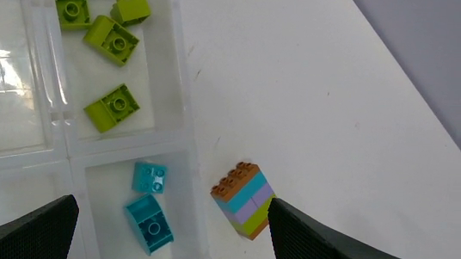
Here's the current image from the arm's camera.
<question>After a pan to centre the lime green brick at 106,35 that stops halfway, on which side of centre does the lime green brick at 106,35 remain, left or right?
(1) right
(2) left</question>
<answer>(2)</answer>
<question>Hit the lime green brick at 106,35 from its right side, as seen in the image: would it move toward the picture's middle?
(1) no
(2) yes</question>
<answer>(1)</answer>
